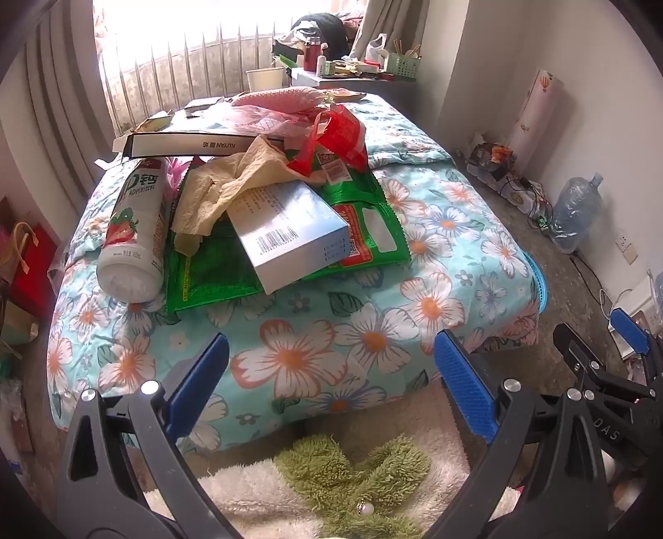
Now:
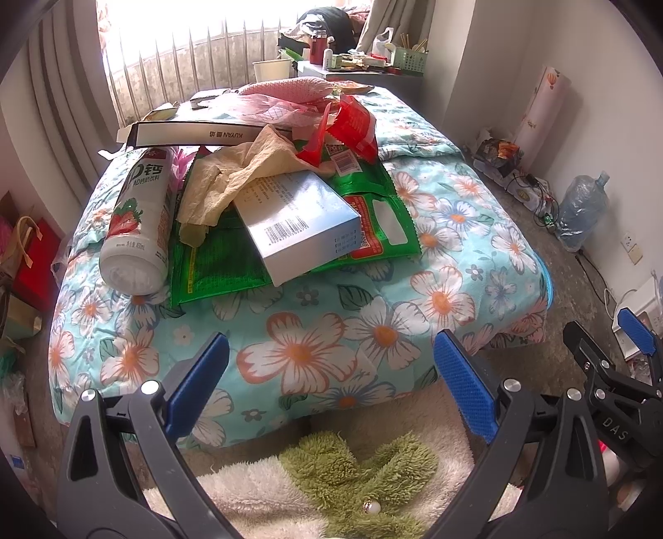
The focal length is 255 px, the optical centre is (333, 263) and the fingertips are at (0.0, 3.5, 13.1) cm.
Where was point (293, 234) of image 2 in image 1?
[283, 243]
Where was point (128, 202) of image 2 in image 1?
[124, 212]
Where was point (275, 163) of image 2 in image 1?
[266, 174]
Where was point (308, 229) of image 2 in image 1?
[298, 239]
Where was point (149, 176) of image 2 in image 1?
[144, 186]
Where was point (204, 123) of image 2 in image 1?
[197, 134]
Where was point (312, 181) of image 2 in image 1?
[303, 191]
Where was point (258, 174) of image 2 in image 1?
[250, 184]
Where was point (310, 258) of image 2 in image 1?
[301, 266]
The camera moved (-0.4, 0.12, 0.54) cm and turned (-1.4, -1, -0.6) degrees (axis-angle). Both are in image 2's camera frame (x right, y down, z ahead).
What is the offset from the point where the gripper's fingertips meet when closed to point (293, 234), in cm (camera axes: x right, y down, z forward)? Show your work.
Same point in image 1: (283, 243)
Lens distortion: small
With the camera's turn undone = (283, 243) rotated by (1.4, 1, 0.6) degrees = (288, 236)
Shift in x = 288 - 293 = -5 px, too small to triangulate
Depth ≈ 15.9 cm
Right of the camera = (x - centre x) * depth / focal length = (293 - 333) * 15.9 / 255 = -2.5 cm
Down from the camera = (y - centre y) * depth / focal length = (234 - 263) * 15.9 / 255 = -1.8 cm
Offset = (right, down, depth) - fingertips = (-2.5, -1.8, 15.9) - (0.0, 3.5, 13.1) = (-2.5, -5.3, 2.8) cm
Is that point where the fingertips would close? no
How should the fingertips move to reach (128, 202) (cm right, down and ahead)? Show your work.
Same point in image 1: (124, 212)
Lens distortion: too large to triangulate
Depth ≈ 15.7 cm
Right of the camera ≈ -17.2 cm
Down from the camera ≈ -5.1 cm
Offset = (right, down, depth) - fingertips = (-17.2, -5.1, 15.7) - (0.0, 3.5, 13.1) = (-17.2, -8.6, 2.6) cm
Is that point where the fingertips would close? no
